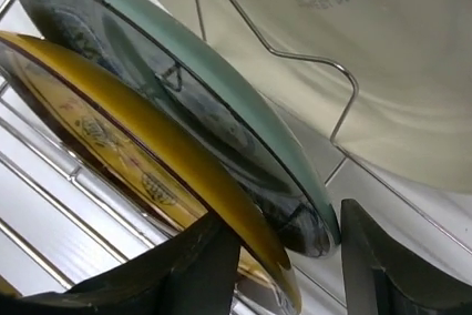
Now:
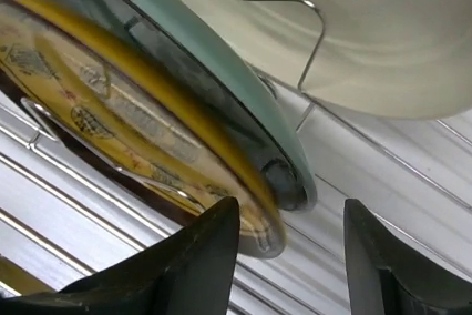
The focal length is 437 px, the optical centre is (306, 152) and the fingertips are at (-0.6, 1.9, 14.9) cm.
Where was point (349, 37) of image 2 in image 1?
[384, 95]
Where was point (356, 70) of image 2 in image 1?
[391, 128]
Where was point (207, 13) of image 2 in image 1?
[246, 59]
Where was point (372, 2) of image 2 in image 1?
[406, 68]
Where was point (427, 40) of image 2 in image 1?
[461, 110]
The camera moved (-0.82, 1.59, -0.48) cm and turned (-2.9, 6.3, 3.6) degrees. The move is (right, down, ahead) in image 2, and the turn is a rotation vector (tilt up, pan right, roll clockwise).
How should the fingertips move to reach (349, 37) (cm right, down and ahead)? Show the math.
Match in image 1: (384, 95)
Lens distortion: small
With the camera's turn undone = (384, 95) rotated by (2.9, -6.3, -3.6) degrees = (331, 70)
Parallax in y = 70 - 37 = 33 px
Pixels from centre = 70 - 152 = -82 px
Depth = (focal length * move down - pixels from centre * move ahead) / parallax = (437 * 1.59 - (-82) * (-0.48)) / 33 = (694.83 - 39.36) / 33 = 655.47 / 33 = 19.9 cm
Right of the camera = (x - centre x) * depth / focal length = (349 - 306) * 19.9 / 437 = 2.0 cm
Down from the camera = (y - centre y) * depth / focal length = (37 - 152) * 19.9 / 437 = -5.2 cm
From the fingertips = (right, down, depth) - fingertips = (2.0, -5.2, 19.9) - (-0.6, 1.9, 14.9) = (2.6, -7.1, 5.0) cm
Is that point where the fingertips would close? no
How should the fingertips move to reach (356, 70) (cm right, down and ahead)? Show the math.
Match in image 1: (391, 128)
Lens distortion: small
With the camera's turn undone = (391, 128) rotated by (2.9, -6.3, -3.6) degrees = (340, 103)
Parallax in y = 103 - 70 = 33 px
Pixels from centre = 103 - 152 = -49 px
Depth = (focal length * move down - pixels from centre * move ahead) / parallax = (437 * 1.59 - (-49) * (-0.48)) / 33 = (694.83 - 23.52) / 33 = 671.31 / 33 = 20.3 cm
Right of the camera = (x - centre x) * depth / focal length = (356 - 306) * 20.3 / 437 = 2.3 cm
Down from the camera = (y - centre y) * depth / focal length = (70 - 152) * 20.3 / 437 = -3.8 cm
From the fingertips = (right, down, depth) - fingertips = (2.3, -3.8, 20.3) - (-0.6, 1.9, 14.9) = (2.9, -5.7, 5.4) cm
Is that point where the fingertips would close? no
